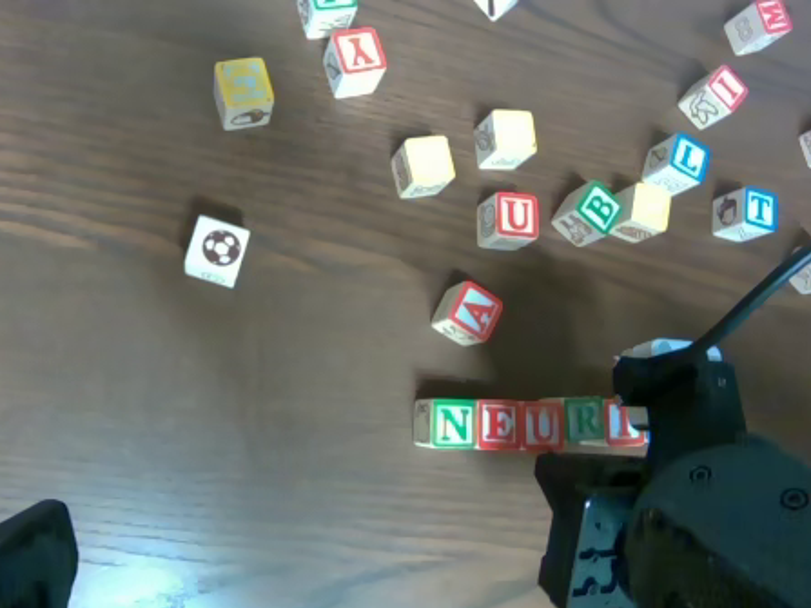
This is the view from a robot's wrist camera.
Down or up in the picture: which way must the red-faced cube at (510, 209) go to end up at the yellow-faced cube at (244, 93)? Up
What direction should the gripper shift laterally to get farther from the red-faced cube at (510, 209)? Left
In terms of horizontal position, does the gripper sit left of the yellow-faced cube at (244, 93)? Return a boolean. False
